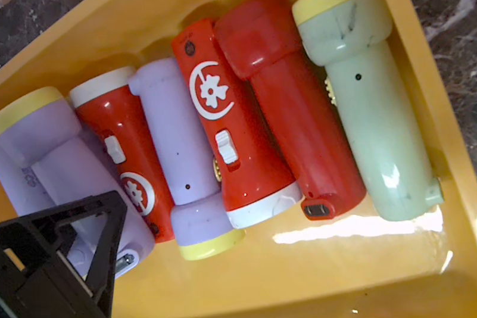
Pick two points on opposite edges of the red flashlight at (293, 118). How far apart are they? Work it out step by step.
Actual size ≈ 12.2 cm
Edge pixels: (244, 1), (334, 216)
Size in the image = √((334 − 244)² + (216 − 1)²) = 233 px
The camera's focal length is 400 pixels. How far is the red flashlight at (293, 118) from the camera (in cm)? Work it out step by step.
Distance = focal length × actual size / size in the image = 400 × 12.2 / 233 = 20.9 cm
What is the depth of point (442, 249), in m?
0.243
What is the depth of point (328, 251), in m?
0.266
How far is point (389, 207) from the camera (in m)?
0.211
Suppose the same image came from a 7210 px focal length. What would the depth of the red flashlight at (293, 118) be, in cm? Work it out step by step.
Distance = focal length × actual size / size in the image = 7210 × 12.2 / 233 = 377.5 cm
